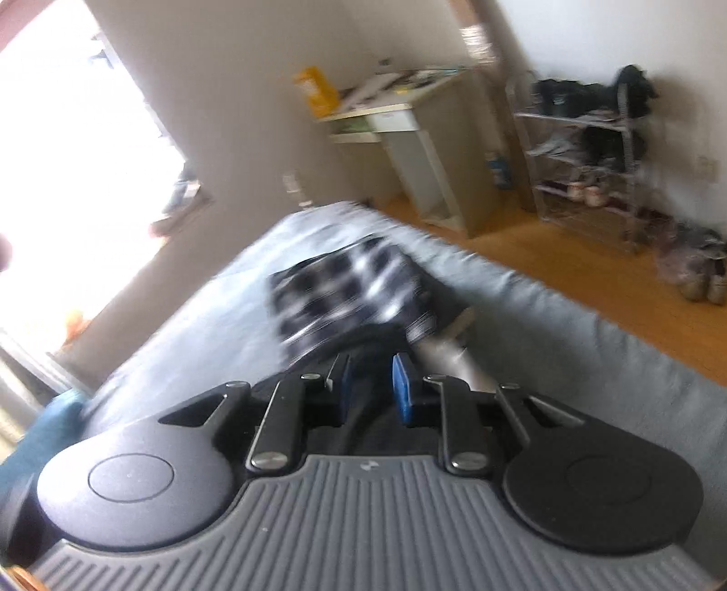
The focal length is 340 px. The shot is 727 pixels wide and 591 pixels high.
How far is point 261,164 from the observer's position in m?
1.61

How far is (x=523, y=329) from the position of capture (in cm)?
39.7

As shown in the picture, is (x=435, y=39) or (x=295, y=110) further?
(x=295, y=110)

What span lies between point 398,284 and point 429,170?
1.17 m

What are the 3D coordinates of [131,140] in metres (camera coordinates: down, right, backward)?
(-0.892, -1.392, -1.444)

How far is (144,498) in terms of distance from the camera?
0.04 m

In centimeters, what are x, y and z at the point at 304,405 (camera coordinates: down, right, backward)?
(2.8, -1.7, -8.1)

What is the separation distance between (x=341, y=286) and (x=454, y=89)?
104.6 centimetres

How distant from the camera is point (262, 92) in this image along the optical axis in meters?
1.45

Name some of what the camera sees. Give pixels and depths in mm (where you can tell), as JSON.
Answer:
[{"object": "bright window", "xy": [68, 159]}, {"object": "plaid shirt", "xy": [346, 291], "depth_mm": 449}, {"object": "black garment", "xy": [368, 364]}]

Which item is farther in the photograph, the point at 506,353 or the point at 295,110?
the point at 295,110

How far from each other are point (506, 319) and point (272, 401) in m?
0.39

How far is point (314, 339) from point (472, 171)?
3.747 ft

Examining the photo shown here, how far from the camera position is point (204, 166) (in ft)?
4.94

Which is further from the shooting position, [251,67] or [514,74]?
[251,67]

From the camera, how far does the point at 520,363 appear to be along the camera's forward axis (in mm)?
368

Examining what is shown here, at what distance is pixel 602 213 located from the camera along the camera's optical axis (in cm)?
111.7

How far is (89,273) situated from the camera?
5.386 feet
